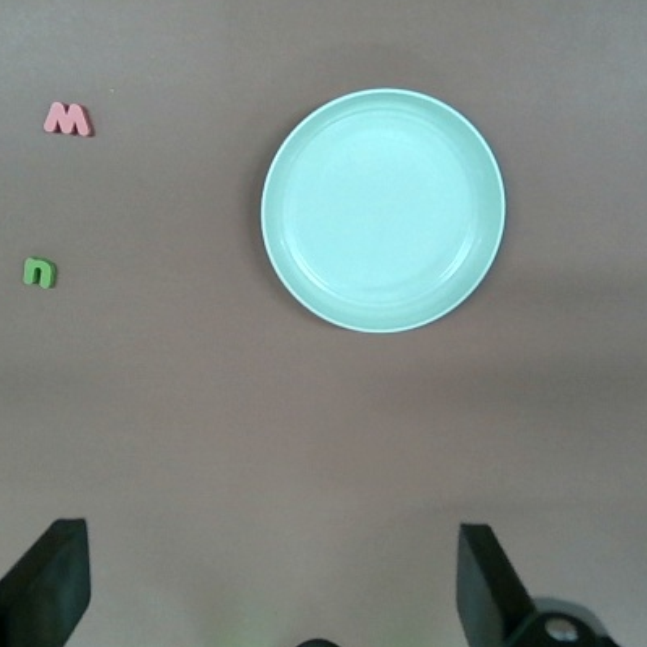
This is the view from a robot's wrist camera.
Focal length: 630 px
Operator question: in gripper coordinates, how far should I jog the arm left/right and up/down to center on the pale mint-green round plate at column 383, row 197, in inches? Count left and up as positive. (-2.6, 4.4)
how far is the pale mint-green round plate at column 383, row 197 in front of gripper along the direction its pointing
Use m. 0.377
